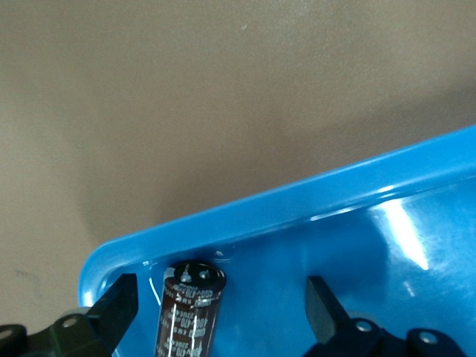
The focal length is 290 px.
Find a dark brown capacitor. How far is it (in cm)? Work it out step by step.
Position in the image: (190, 313)
Edges: (161, 306), (217, 313)
Apparent span = √((217 − 161)² + (313 − 306)²) = 56 px
Physical span ≈ 2.6 cm
Distance from the camera = focal length × physical span ÷ apparent span = 290 × 2.6 ÷ 56 = 13.5 cm
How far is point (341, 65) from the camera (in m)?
0.123
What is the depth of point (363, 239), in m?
0.131
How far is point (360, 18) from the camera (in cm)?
11.8
